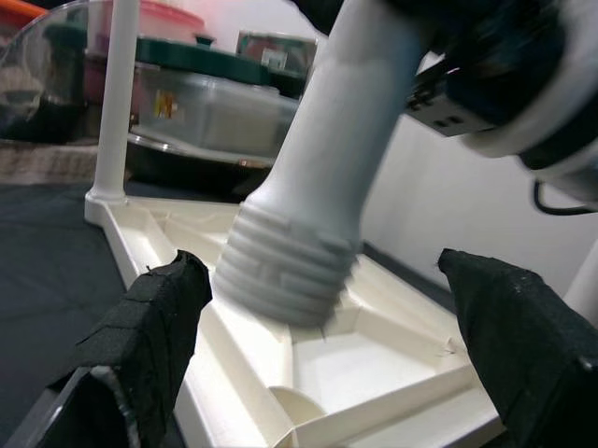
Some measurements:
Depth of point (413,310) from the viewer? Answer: 48.8 centimeters.
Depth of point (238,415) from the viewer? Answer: 26.8 centimeters.
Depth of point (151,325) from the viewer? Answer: 7.1 centimeters.
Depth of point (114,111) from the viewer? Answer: 51.7 centimeters.
